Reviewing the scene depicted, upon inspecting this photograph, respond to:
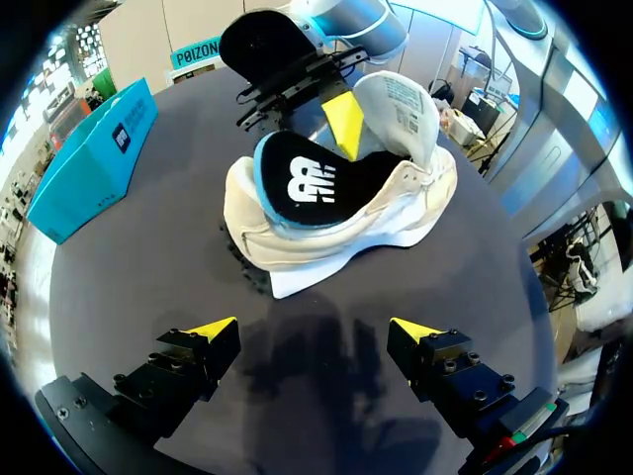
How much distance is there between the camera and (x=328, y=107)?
0.13 m

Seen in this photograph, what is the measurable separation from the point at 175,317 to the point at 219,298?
59mm

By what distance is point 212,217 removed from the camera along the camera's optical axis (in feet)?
0.77

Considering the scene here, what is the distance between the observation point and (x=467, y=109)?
1503 mm

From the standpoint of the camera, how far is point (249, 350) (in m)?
0.17

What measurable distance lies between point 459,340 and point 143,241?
33.2 cm

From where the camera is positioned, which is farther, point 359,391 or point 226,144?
point 226,144

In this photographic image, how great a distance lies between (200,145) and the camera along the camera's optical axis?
0.30m

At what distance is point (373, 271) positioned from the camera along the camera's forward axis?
0.21m

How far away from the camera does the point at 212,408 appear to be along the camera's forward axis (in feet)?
0.46

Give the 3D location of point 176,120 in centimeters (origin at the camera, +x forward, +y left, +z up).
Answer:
(35.8, 33.3, 29.5)

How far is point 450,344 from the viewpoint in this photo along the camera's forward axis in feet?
0.20

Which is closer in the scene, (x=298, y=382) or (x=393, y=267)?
(x=298, y=382)

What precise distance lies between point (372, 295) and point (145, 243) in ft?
0.95

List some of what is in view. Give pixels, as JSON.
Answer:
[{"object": "pale tongue", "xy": [401, 99]}, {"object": "black insole", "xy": [309, 182]}]

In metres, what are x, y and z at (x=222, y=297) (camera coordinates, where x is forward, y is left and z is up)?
(0.193, 0.094, -0.056)

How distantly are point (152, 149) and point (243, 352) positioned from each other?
1.397 feet
